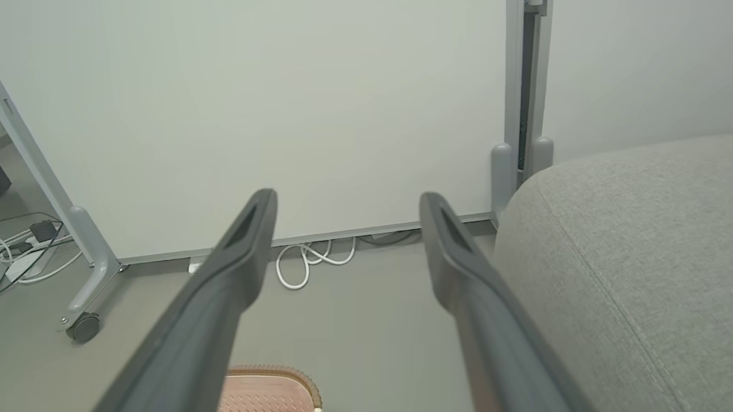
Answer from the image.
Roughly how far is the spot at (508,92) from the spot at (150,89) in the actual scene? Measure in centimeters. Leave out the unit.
66.7
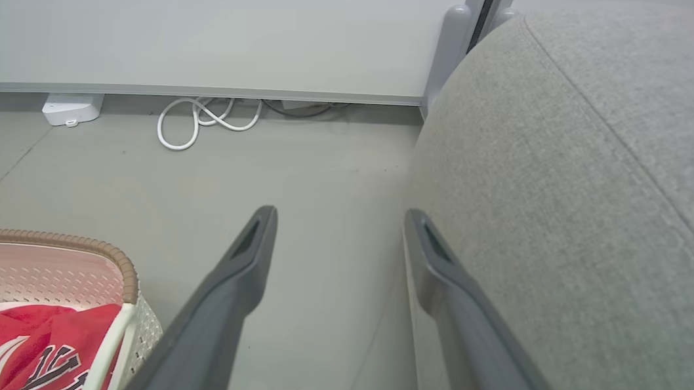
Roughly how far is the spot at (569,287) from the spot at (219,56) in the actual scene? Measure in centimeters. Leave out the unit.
57.9
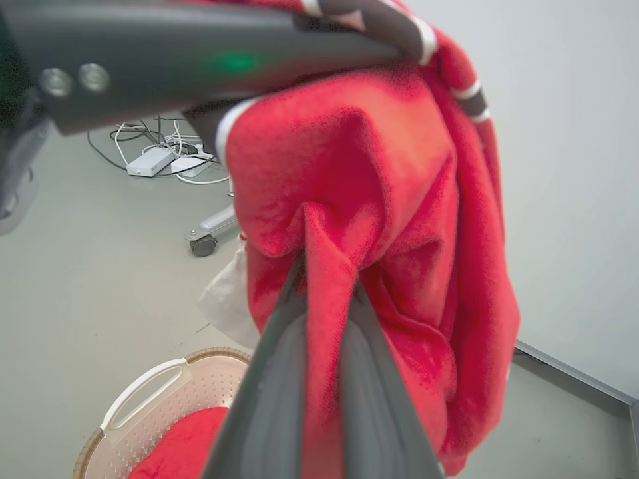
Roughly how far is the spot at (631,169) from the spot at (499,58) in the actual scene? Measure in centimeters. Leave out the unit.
23.2
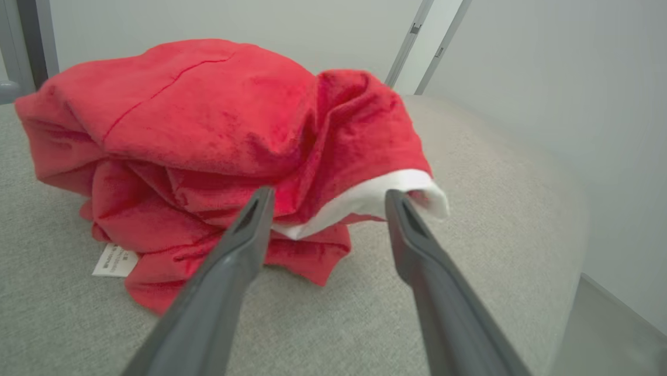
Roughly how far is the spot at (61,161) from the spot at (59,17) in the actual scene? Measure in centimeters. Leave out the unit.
51.0
